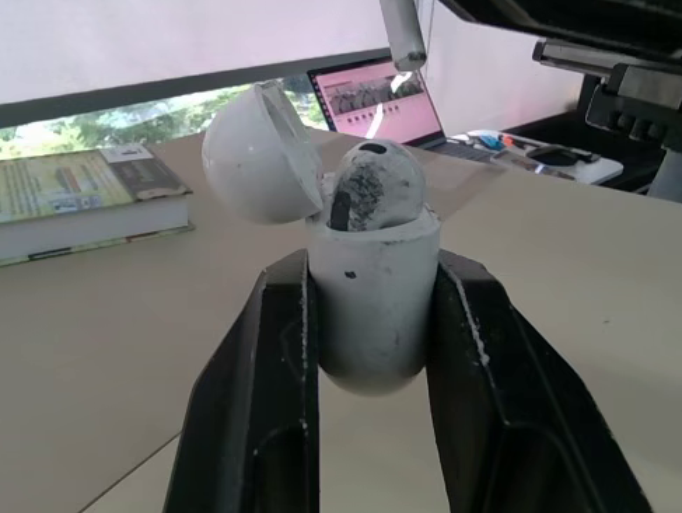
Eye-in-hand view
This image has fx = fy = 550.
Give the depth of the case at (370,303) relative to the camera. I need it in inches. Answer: 3.1 inches
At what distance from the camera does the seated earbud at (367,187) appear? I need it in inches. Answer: 3.1 inches
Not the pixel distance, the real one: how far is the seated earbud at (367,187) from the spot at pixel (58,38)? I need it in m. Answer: 0.723 metres
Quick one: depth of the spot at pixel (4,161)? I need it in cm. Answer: 46.7 centimetres
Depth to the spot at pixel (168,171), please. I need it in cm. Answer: 47.5 centimetres
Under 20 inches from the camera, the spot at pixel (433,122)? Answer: no
